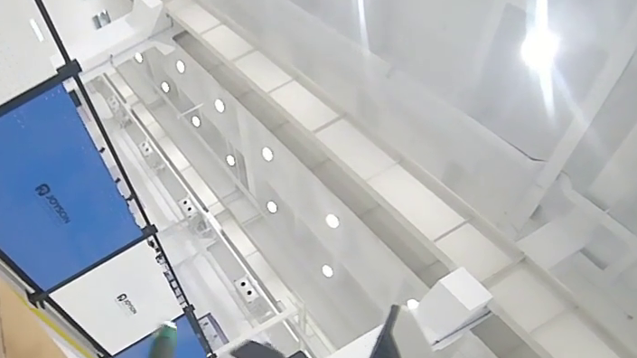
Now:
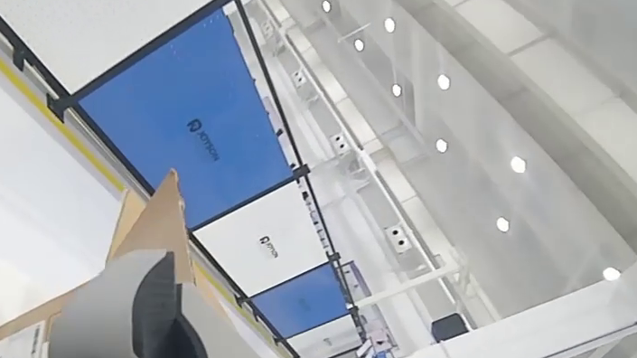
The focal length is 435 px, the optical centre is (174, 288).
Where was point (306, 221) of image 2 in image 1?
[160, 277]
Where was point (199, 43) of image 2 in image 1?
[41, 114]
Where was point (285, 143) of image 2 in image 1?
[134, 206]
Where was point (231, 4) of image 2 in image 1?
[71, 81]
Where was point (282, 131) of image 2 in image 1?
[130, 196]
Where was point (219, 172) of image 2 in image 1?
[70, 233]
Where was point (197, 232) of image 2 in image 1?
[53, 294]
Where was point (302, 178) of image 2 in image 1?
[151, 238]
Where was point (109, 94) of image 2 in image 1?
out of view
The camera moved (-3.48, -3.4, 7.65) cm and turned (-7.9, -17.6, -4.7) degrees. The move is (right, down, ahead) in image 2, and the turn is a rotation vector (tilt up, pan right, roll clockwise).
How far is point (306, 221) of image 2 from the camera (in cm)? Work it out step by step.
Same point in image 1: (160, 277)
Lens distortion: small
With the camera's turn undone = (160, 277) rotated by (7.9, 17.6, 4.7) degrees = (301, 219)
Shift in x = 301 - 306 = -5 px, too small to triangulate
Depth ≈ 368.9 cm
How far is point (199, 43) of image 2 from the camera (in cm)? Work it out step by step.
Same point in image 1: (41, 114)
Lens distortion: small
With the camera's turn undone = (41, 114) rotated by (7.9, 17.6, 4.7) degrees = (192, 43)
Shift in x = 192 - 199 = -7 px, too small to triangulate
Depth ≈ 227.7 cm
